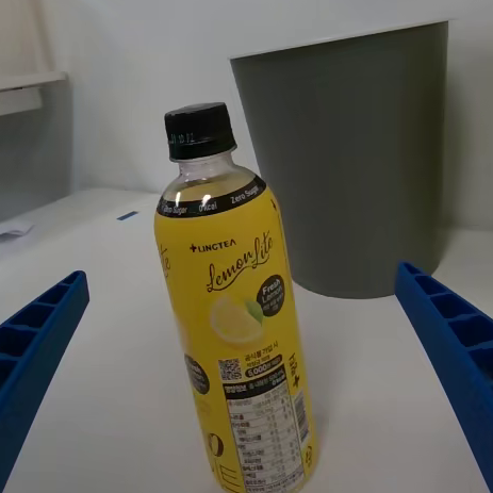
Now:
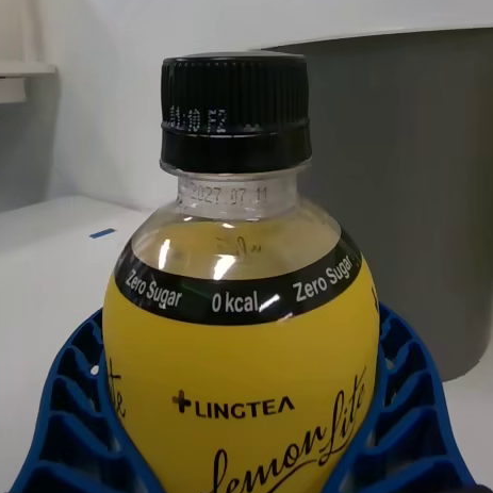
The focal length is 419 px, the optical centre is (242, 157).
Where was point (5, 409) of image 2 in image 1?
[80, 342]
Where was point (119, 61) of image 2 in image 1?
[124, 63]
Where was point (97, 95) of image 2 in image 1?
[107, 95]
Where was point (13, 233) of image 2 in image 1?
[50, 224]
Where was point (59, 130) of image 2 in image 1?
[75, 130]
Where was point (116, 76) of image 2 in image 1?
[122, 76]
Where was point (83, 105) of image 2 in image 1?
[95, 105]
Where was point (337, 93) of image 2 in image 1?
[297, 83]
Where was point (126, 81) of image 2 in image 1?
[131, 80]
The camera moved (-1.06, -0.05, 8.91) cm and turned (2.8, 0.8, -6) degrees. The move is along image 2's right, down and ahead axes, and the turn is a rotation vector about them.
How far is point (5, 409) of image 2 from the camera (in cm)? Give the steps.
In image 1: (80, 342)
Lens distortion: small
Corrected for the turn = (80, 342) rotated by (-2.8, -0.8, 6) degrees = (49, 349)
Parallax in y = 349 − 409 = -60 px
Pixels from centre = 349 − 157 = 192 px
Depth = (focal length × move down − pixels from centre × move ahead) / parallax = (419 × (-0.05) − 192 × 8.91) / (-60) = (-20.95 − 1710.72) / (-60) = -1731.67 / (-60) = 28.9 cm
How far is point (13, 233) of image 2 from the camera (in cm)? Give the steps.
In image 1: (50, 224)
Lens distortion: small
Corrected for the turn = (50, 224) rotated by (-2.8, -0.8, 6) degrees = (34, 225)
Parallax in x = 34 − 13 = 21 px
Pixels from centre = 34 − 242 = -208 px
Depth = (focal length × move right − pixels from centre × move ahead) / parallax = (419 × (-1.06) − (-208) × 8.91) / 21 = (-444.14 − (-1853.28)) / 21 = 1409.14 / 21 = 67.1 cm
